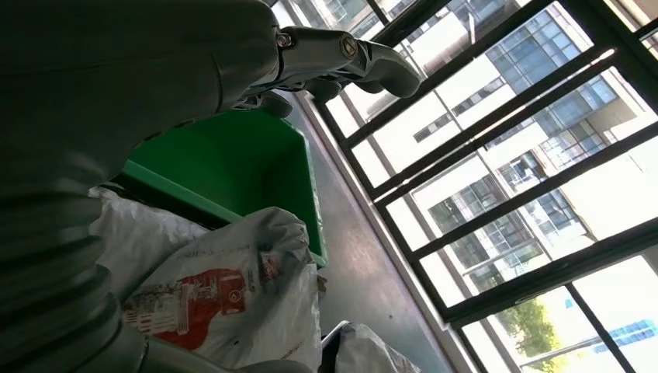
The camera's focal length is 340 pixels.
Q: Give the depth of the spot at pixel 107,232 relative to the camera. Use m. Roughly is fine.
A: Somewhere near 0.23 m.
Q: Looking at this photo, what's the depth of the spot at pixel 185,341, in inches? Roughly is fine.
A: Estimated at 9 in.
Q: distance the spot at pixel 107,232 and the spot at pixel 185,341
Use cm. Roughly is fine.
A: ~9 cm
